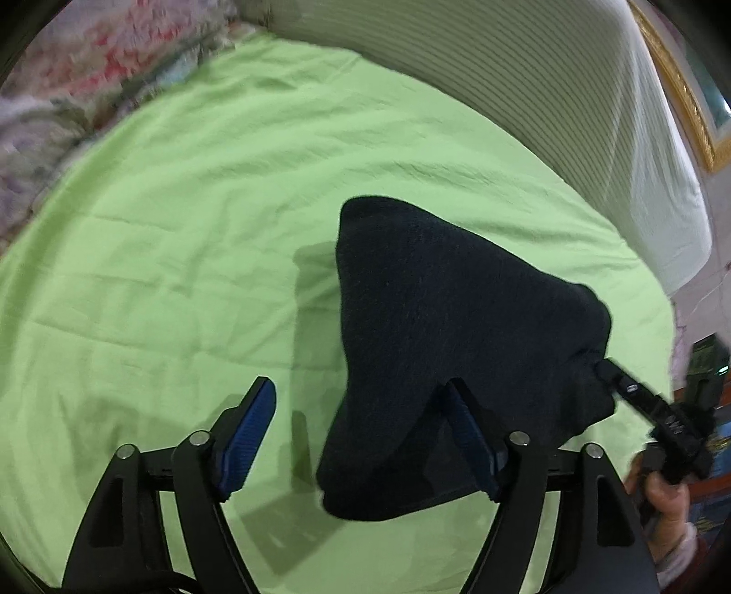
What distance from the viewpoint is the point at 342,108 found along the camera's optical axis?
27.6cm

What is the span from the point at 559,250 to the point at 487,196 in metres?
0.154

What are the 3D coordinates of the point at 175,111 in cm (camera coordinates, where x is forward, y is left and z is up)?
(20.1, 20.2, 20.2)

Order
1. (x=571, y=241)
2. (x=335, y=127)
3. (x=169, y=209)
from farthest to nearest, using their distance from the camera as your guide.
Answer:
(x=571, y=241) → (x=335, y=127) → (x=169, y=209)

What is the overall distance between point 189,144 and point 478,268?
274 millimetres

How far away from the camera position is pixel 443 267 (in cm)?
15.1

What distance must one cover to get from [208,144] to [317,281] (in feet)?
0.580

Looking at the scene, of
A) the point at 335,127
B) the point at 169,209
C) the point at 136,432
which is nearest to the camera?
the point at 136,432

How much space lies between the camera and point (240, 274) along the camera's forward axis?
19.4 centimetres

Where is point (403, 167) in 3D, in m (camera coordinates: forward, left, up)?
(0.280, -0.041, 0.140)

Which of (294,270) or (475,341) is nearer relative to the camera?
(475,341)

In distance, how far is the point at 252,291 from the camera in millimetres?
194

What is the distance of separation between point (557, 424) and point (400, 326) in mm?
178

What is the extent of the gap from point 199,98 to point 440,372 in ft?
1.159

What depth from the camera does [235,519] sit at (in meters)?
0.131

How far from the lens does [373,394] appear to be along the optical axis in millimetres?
135

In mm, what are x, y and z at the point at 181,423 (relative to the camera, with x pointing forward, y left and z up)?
(145, 123, -84)

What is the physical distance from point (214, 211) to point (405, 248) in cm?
16.0

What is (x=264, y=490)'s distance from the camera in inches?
5.83

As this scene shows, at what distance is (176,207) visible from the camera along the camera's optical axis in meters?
0.187

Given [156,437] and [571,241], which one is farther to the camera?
[571,241]

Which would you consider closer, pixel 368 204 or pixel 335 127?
pixel 368 204

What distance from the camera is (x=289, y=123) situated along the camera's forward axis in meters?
0.250
